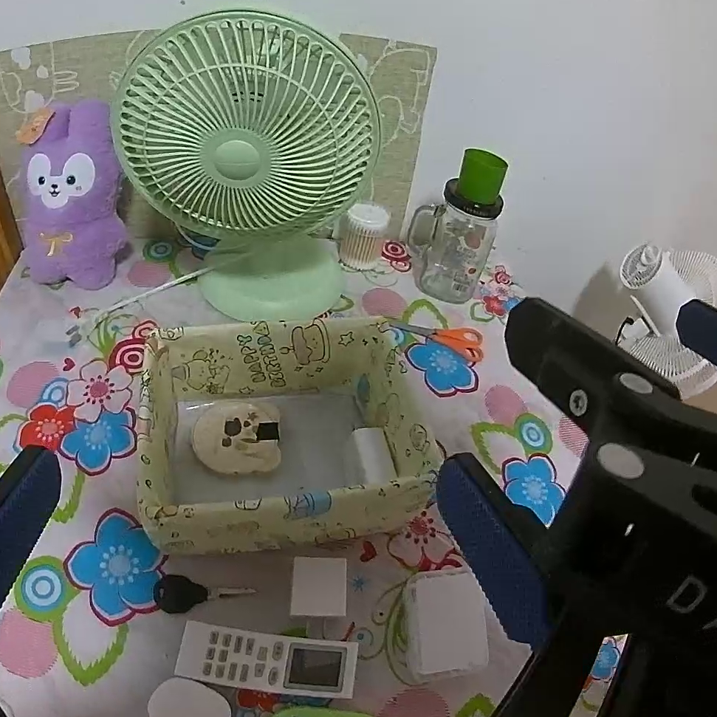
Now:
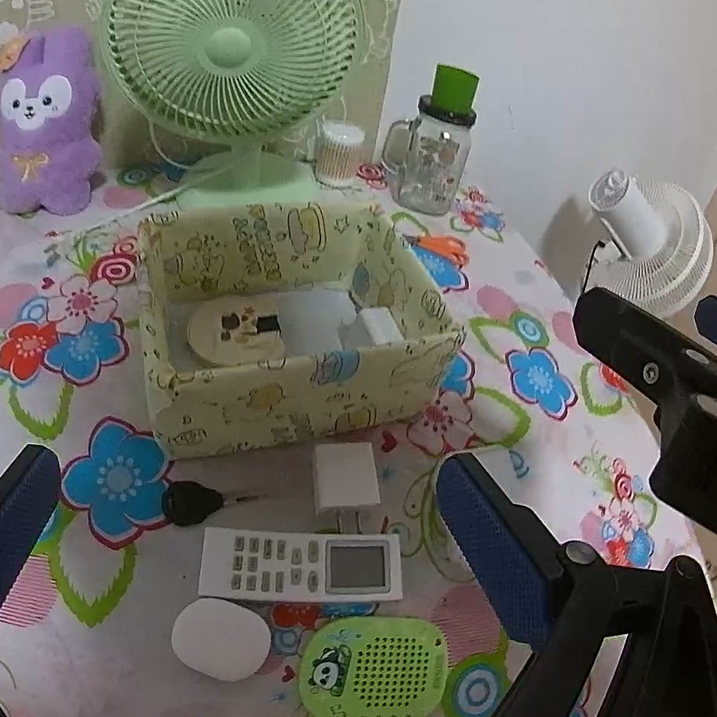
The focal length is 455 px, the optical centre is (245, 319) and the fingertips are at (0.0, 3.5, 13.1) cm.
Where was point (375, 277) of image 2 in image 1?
[375, 393]
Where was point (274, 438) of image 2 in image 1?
[258, 546]
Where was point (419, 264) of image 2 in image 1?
[418, 383]
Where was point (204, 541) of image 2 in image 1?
[184, 631]
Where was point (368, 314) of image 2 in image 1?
[360, 435]
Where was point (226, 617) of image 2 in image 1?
[195, 695]
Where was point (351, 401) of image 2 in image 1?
[328, 526]
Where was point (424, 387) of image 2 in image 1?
[402, 513]
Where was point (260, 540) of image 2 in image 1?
[232, 636]
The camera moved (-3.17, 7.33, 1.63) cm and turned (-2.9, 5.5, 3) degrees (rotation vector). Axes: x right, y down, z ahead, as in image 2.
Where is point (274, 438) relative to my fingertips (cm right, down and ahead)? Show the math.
In image 1: (258, 546)
Lens distortion: too large to triangulate
Depth by eye ≈ 30.0 cm
Right of the camera ≈ 1.9 cm
Down from the camera ≈ 8.0 cm
Offset = (right, down, depth) - fingertips = (1.9, 8.0, 30.0) - (0.0, 3.5, 13.1) = (1.9, 4.5, 16.9) cm
Would closing now pinch that exact spot? no
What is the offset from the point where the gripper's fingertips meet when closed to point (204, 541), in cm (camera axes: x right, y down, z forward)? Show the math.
In image 1: (184, 631)
Lens distortion: too large to triangulate
Depth by eye ≈ 25.1 cm
Right of the camera ≈ -2.5 cm
Down from the camera ≈ 13.4 cm
Offset = (right, down, depth) - fingertips = (-2.5, 13.4, 25.1) - (0.0, 3.5, 13.1) = (-2.5, 9.9, 12.0) cm
Would closing now pinch that exact spot? no
